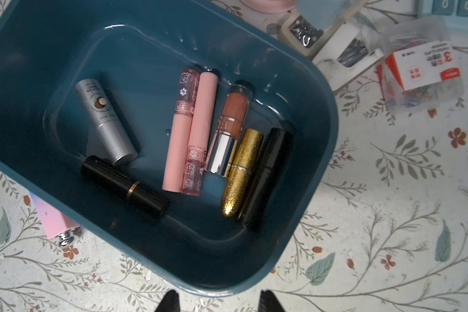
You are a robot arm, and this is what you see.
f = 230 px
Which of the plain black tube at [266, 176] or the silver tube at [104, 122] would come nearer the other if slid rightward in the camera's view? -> the silver tube
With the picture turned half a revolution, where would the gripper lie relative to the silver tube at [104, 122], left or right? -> left
